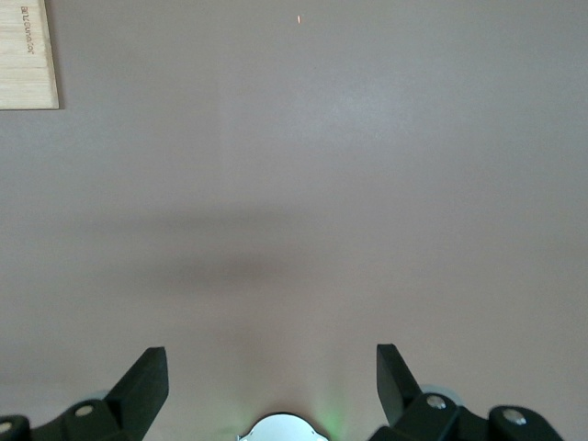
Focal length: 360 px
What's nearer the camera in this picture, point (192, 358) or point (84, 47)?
point (84, 47)

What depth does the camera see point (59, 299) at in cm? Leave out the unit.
67.5

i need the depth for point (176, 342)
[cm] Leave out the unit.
69.1

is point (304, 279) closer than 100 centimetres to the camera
Yes.

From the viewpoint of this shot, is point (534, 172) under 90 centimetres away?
Yes.

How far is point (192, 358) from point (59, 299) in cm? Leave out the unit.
27.8

